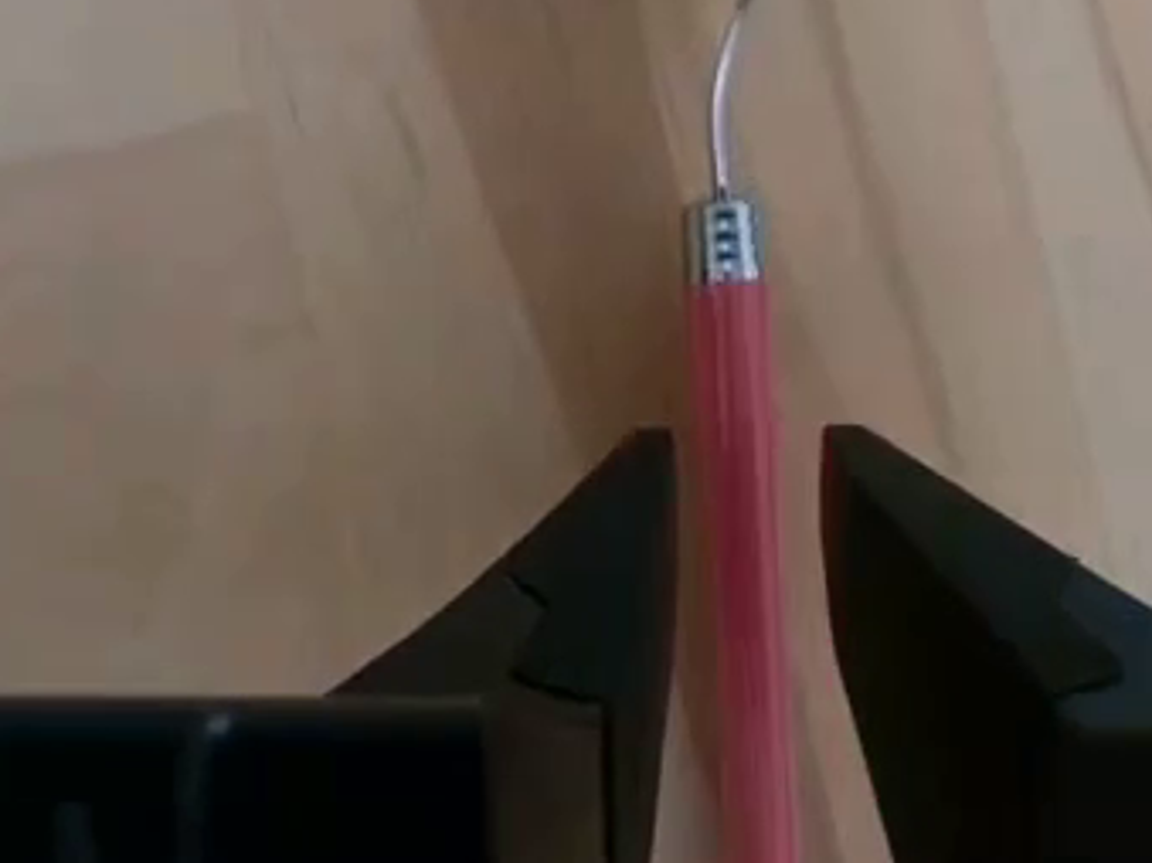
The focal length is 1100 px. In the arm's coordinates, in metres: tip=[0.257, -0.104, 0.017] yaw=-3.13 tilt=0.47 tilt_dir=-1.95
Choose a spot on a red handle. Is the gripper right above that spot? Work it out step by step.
Red handle: pixel (735, 392)
Going straight down, the gripper lands at: (718, 449)
Gap right in the picture ≈ 0.002 m
Gap up in the picture ≈ 0.006 m
Picture right, in the arm's axes = (cos(yaw), sin(yaw)) = (cos(-3.13), sin(-3.13)) = (-1.000, -0.012)
Picture up, in the arm's axes = (-sin(yaw), cos(yaw)) = (0.012, -1.000)
Move = gap right × picture right + gap up × picture up = 0.002 × (-1.000, -0.012) + 0.006 × (0.012, -1.000) = (-0.002, -0.006) m
Goal = tip + move = (0.257, -0.104) + (-0.002, -0.006) = (0.255, -0.110) m
Length of the move = √((-0.002)² + (-0.006)²) = 0.006 m
Lined up (within 0.02 m)? 0.006 < 0.02, so yes
